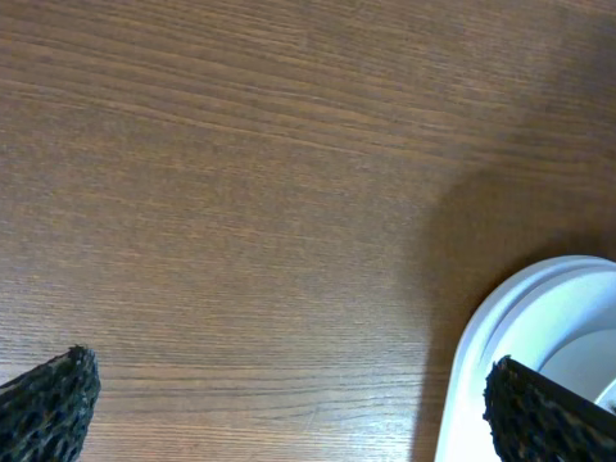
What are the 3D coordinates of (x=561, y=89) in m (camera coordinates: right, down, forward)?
(0.159, -0.089, 0.262)

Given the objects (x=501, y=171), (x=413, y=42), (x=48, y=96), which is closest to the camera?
(x=48, y=96)

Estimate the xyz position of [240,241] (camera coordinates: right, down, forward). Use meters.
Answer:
(-0.039, 0.006, 0.240)

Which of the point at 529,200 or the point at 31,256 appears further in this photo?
the point at 529,200

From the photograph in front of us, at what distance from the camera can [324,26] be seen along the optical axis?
0.231 m

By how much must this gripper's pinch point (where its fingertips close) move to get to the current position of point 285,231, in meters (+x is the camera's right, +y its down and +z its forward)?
(-0.010, -0.034, 0.148)

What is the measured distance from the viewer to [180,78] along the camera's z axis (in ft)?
0.725

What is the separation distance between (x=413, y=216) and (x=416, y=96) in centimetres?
7.1

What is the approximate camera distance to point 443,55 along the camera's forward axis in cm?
24.5

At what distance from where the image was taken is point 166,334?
24.0 cm

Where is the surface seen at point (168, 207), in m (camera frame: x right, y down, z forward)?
(-0.077, -0.013, 0.229)

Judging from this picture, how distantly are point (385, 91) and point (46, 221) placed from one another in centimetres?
20.1

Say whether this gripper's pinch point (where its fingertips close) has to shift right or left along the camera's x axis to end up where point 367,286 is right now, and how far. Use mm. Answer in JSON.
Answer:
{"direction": "right", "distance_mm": 39}

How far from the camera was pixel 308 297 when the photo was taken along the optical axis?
25.2 centimetres

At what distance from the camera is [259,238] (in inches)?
9.50

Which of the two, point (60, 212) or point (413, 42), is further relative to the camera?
point (413, 42)

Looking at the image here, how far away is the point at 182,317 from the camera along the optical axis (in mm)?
240

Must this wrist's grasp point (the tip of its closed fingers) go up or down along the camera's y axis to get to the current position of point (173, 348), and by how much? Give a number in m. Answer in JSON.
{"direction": "down", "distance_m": 0.035}

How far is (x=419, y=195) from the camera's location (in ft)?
0.836

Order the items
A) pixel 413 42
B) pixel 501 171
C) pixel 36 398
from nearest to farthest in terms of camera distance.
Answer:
pixel 36 398, pixel 413 42, pixel 501 171

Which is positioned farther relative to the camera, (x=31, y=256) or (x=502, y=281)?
(x=502, y=281)

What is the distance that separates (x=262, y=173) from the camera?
0.236m

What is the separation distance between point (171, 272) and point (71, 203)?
2.54 inches

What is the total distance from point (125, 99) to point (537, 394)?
0.724ft

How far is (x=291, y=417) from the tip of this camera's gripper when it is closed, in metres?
0.187

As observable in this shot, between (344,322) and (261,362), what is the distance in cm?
5.6

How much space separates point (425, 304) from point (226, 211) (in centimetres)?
13.8
